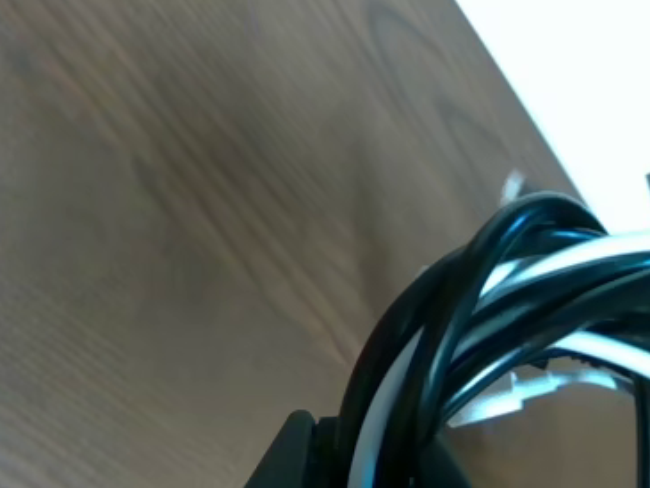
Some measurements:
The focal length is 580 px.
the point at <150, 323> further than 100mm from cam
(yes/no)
Yes

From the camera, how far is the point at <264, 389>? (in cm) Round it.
Somewhere near 37cm.

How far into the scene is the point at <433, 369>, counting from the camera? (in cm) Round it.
Depth: 8cm.

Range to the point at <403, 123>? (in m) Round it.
Somewhere near 0.48m.

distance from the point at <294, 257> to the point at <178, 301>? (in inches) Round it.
Around 3in, point to point.

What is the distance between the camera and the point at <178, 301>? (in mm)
342mm from the camera.

